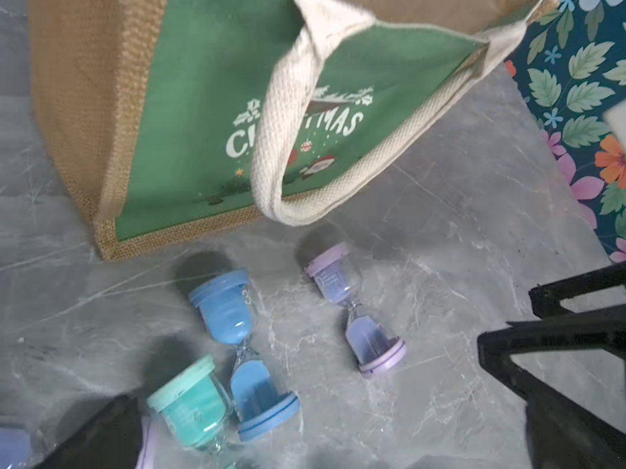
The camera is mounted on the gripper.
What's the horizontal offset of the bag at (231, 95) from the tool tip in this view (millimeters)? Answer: Left: 54 millimeters
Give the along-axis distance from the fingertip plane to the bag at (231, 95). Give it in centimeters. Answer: 13.4 centimeters
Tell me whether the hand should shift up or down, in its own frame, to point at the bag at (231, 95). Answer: Up
